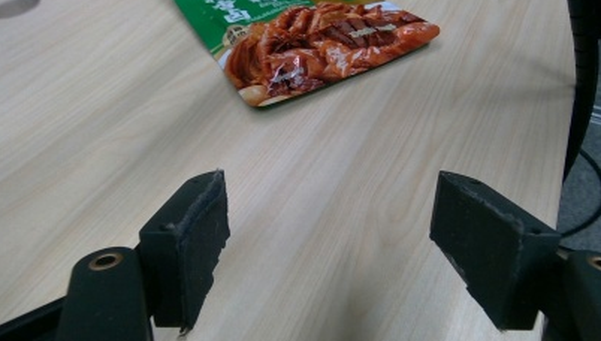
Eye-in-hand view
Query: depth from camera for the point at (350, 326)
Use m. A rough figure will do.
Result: Approximately 0.14 meters.
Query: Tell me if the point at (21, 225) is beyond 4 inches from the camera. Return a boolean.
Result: True
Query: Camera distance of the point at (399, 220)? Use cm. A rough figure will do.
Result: Roughly 16 centimeters.
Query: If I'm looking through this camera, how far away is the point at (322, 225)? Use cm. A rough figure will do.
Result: The depth is 17 centimeters.
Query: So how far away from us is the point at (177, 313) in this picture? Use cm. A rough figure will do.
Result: It's roughly 7 centimeters from the lens.
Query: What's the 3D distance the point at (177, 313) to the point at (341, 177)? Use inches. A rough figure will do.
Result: roughly 5 inches
